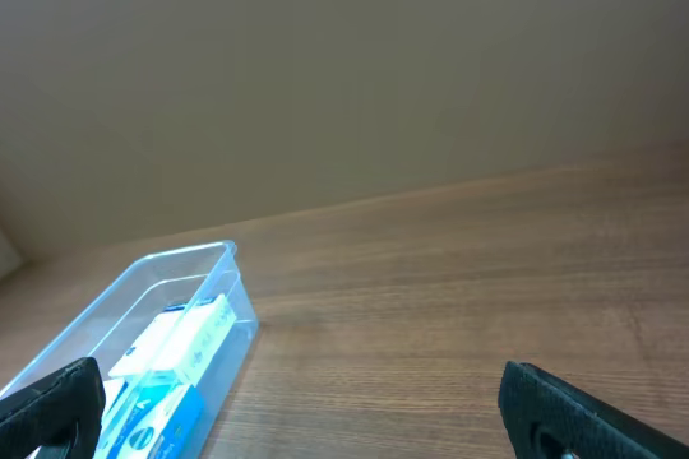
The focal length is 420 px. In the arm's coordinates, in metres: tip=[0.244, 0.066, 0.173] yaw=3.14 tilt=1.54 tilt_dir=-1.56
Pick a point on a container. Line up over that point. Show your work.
Container: pixel (181, 278)
Where the gripper would land: below the picture
Gap right in the picture ≈ -0.190 m
Gap up in the picture ≈ 0.308 m
Picture right, in the arm's axes = (cos(yaw), sin(yaw)) = (cos(3.14), sin(3.14)) = (-1.000, 0.002)
Picture up, in the arm's axes = (-sin(yaw), cos(yaw)) = (-0.002, -1.000)
Move = gap right · picture right + gap up · picture up = -0.190 · (-1.000, 0.002) + 0.308 · (-0.002, -1.000) = (0.189, -0.308) m
New position = tip + move = (0.244, 0.066) + (0.189, -0.308) = (0.433, -0.242) m
Length of the move = √(0.189² + (-0.308)²) = 0.361 m
Lined up already (within 0.02 m)? 0.361 ≥ 0.02, so no
